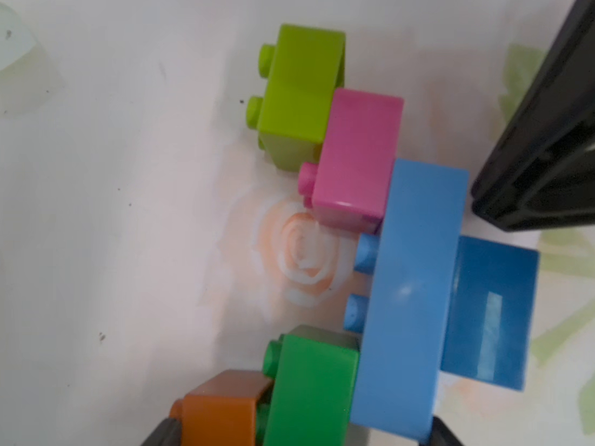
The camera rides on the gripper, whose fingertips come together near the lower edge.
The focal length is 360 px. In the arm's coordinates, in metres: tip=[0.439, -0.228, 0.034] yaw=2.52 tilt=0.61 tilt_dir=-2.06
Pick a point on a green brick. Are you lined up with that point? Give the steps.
Green brick: pixel (313, 358)
Where the gripper would land if lowered vertically: (305, 439)
Error right in the picture ≈ 0.003 m
Error up in the picture ≈ 0.020 m
Picture right, in the arm's axes = (cos(yaw), sin(yaw)) = (cos(2.52), sin(2.52)) = (-0.813, 0.582)
Picture up, in the arm's axes = (-sin(yaw), cos(yaw)) = (-0.582, -0.813)
Move = error right · picture right + error up · picture up = 0.003 · (-0.813, 0.582) + 0.020 · (-0.582, -0.813) = (-0.014, -0.015) m
Goal = tip + move = (0.439, -0.228) + (-0.014, -0.015) = (0.425, -0.243) m
Distance to move = √((-0.014)² + (-0.015)²) = 0.021 m
Lined up (within 0.02 m)? 0.021 ≥ 0.02, so no
